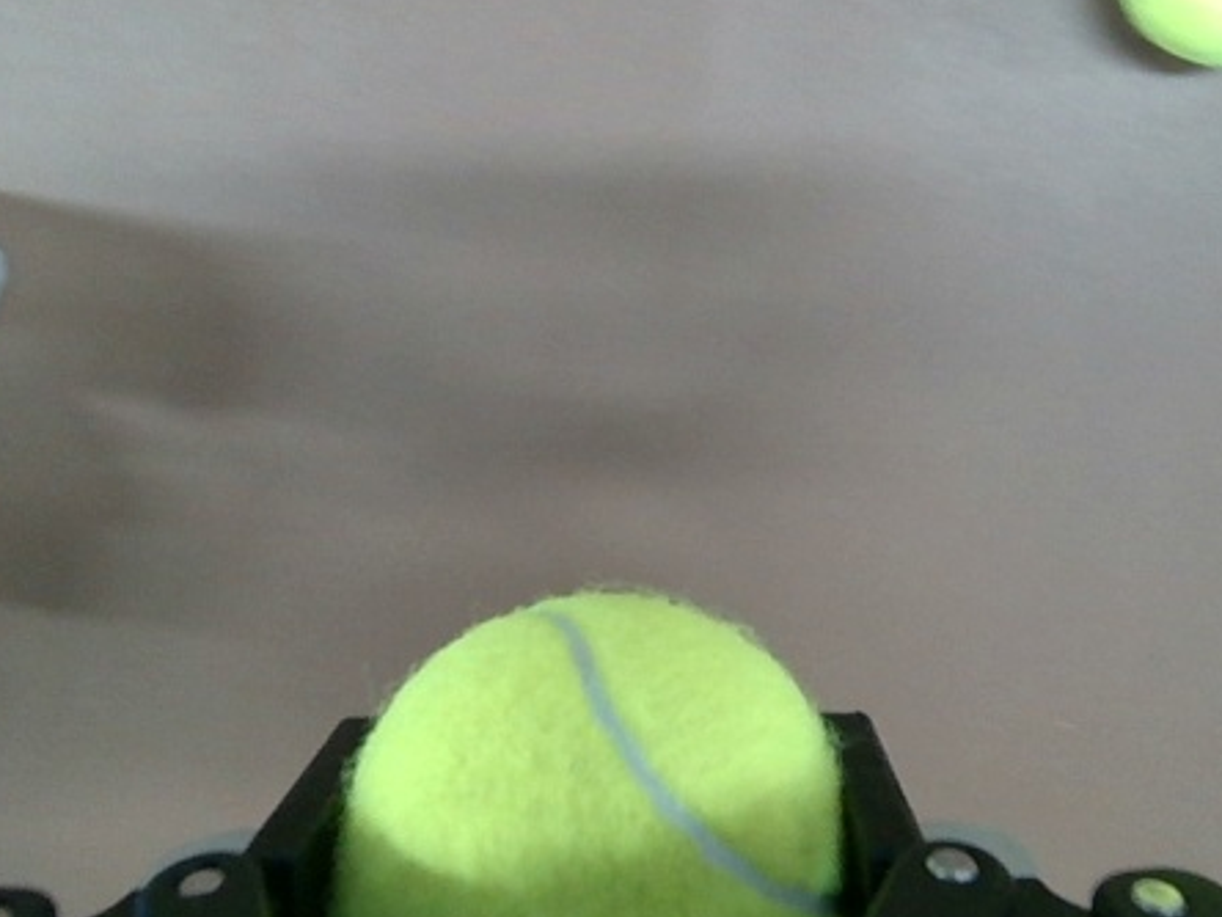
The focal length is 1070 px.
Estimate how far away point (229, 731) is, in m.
0.514
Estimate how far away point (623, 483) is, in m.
0.447
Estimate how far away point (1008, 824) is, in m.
0.448
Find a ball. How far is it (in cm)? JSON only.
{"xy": [593, 830], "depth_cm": 11.5}
